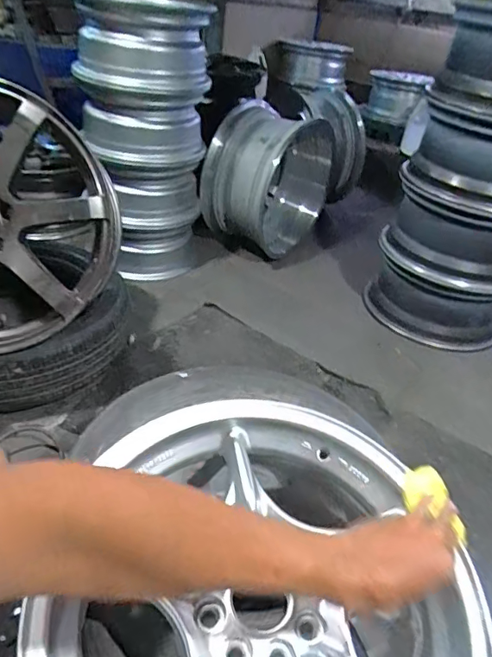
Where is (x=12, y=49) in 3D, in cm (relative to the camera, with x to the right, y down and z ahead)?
(-112.9, -134.5, 238.2)

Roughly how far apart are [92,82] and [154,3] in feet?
1.323

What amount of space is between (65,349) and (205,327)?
1.431 feet

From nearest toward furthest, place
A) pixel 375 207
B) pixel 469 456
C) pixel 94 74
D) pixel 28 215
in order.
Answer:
pixel 28 215
pixel 469 456
pixel 94 74
pixel 375 207

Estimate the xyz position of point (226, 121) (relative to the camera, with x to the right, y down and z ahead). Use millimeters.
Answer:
(-64, -678, 1616)

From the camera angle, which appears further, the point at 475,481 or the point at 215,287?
the point at 215,287

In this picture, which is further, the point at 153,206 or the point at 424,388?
the point at 153,206

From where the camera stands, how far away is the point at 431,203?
1351 millimetres

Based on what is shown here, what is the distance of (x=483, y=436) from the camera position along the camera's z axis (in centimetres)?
108.8

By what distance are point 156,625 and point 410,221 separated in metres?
1.205

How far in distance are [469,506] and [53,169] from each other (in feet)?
5.231

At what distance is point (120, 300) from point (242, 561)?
0.941 meters

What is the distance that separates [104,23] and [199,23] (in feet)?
0.742

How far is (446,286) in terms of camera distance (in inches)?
53.32

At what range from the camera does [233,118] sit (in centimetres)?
158.4

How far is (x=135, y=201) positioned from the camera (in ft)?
4.635

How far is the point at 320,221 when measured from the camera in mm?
2006

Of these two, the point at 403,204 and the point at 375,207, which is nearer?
the point at 403,204

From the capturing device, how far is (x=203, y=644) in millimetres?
435

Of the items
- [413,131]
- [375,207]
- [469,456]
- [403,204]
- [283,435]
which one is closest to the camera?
[283,435]

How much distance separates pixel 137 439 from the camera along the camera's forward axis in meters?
0.540

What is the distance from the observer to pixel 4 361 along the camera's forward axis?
3.073ft

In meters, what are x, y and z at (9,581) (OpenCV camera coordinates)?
(-0.120, 0.127, 0.249)
